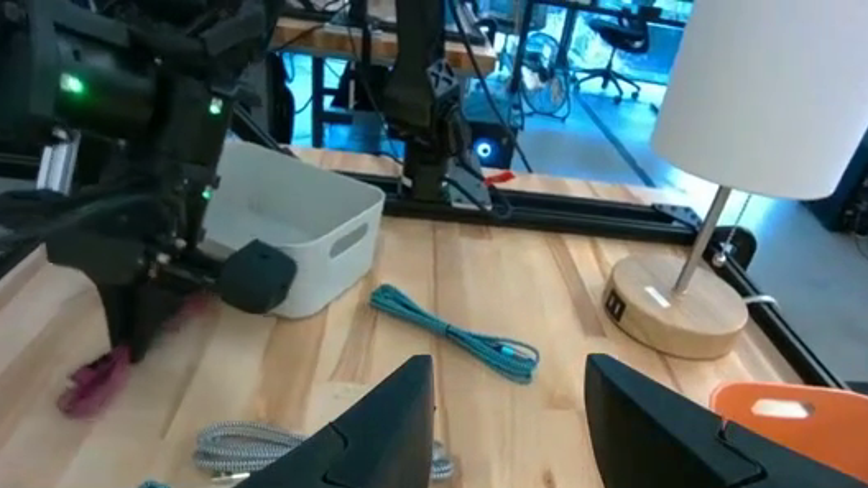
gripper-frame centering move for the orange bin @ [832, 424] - right by 9.4 in; down by 6.2 in
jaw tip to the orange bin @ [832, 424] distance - 14.1 in
